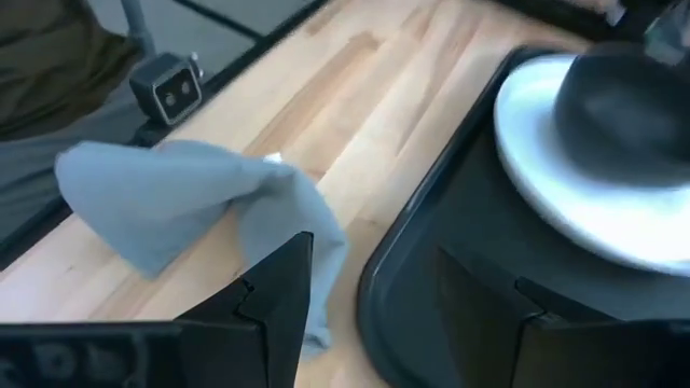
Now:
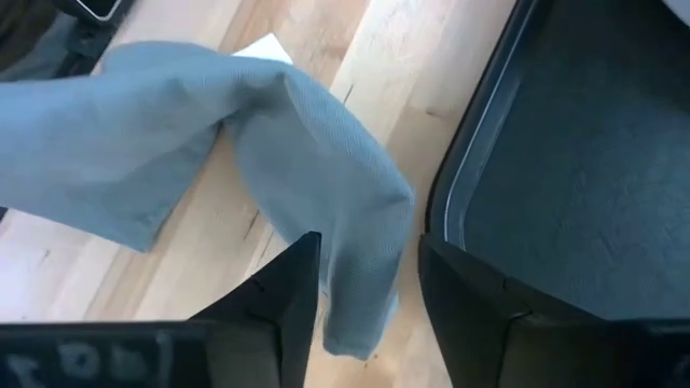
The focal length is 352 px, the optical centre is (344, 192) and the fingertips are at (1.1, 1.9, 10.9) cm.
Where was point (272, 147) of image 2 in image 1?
[267, 219]
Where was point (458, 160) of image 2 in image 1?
[384, 251]
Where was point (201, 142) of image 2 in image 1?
[215, 211]
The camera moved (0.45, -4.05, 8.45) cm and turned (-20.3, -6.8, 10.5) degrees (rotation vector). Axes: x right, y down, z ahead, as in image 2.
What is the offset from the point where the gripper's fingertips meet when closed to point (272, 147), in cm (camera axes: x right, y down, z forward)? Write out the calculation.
In image 1: (267, 219)
Lens distortion: small
Corrected for the turn = (267, 219) rotated by (20.3, 6.8, -10.5) degrees = (303, 103)
Shift in y = 103 - 147 = -44 px
Pixels from centre = 103 - 192 = -89 px
Depth = (focal length × move down - pixels from centre × move ahead) / shift = (352 × (-4.05) - (-89) × 8.45) / (-44) = (-1425.6 - (-752.05)) / (-44) = -673.55 / (-44) = 15.3 cm
Right of the camera = (x - centre x) × depth / focal length = (272 - 344) × 15.3 / 352 = -3.1 cm
Down from the camera = (y - centre y) × depth / focal length = (147 - 192) × 15.3 / 352 = -2.0 cm
From the fingertips = (right, down, depth) - fingertips = (-3.1, -2.0, 15.3) - (1.1, 1.9, 10.9) = (-4.2, -3.9, 4.4) cm
Would closing now pinch that exact spot? no
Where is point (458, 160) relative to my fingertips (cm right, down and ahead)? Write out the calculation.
In image 1: (384, 251)
Lens distortion: small
Corrected for the turn = (384, 251) rotated by (20.3, 6.8, -10.5) degrees = (427, 113)
Shift in y = 113 - 160 = -47 px
Pixels from centre = 113 - 192 = -79 px
Depth = (focal length × move down - pixels from centre × move ahead) / shift = (352 × (-4.05) - (-79) × 8.45) / (-47) = (-1425.6 - (-667.55)) / (-47) = -758.05 / (-47) = 16.1 cm
Right of the camera = (x - centre x) × depth / focal length = (458 - 344) × 16.1 / 352 = 5.2 cm
Down from the camera = (y - centre y) × depth / focal length = (160 - 192) × 16.1 / 352 = -1.5 cm
From the fingertips = (right, down, depth) - fingertips = (5.2, -1.5, 16.1) - (1.1, 1.9, 10.9) = (4.1, -3.4, 5.2) cm
Would closing now pinch that exact spot? no
